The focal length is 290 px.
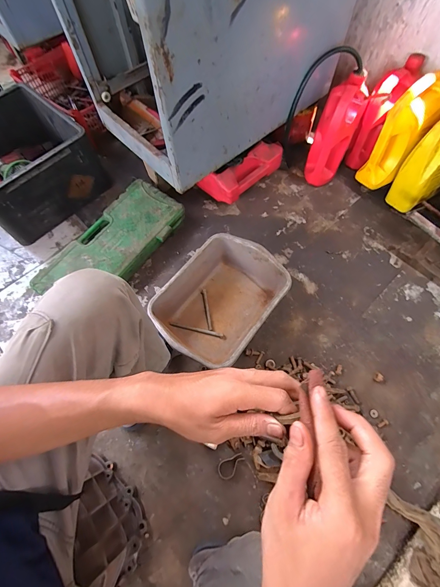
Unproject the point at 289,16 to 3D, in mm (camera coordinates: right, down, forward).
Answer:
(179, -712, 747)

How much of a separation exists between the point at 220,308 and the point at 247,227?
31.3 centimetres

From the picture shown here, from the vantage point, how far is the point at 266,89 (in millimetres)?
751

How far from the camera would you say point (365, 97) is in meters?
0.832

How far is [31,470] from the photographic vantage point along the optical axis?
0.322 metres

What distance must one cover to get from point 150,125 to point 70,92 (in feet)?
2.239

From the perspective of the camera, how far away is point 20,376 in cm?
32.0

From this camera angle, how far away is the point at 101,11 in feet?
2.461

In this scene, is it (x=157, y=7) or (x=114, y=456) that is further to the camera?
(x=114, y=456)

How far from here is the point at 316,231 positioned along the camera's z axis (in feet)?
3.156

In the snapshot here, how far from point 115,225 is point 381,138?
85.0cm

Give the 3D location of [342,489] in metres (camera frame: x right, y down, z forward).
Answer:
(0.080, 0.128, 0.186)

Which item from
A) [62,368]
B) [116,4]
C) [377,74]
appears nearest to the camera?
[62,368]

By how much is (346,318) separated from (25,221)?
101.2cm

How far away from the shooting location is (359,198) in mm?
1007

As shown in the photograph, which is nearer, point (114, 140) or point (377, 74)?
point (377, 74)

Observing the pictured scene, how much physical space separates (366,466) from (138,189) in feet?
3.146

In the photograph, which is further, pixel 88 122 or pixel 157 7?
pixel 88 122

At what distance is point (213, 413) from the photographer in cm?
24.6

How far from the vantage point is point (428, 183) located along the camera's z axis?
875 millimetres

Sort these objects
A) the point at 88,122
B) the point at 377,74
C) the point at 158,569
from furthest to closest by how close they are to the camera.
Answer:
the point at 88,122, the point at 377,74, the point at 158,569

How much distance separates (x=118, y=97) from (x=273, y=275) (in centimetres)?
73.3

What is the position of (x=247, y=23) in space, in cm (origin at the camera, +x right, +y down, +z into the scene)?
(5.7, -54.4, 58.6)
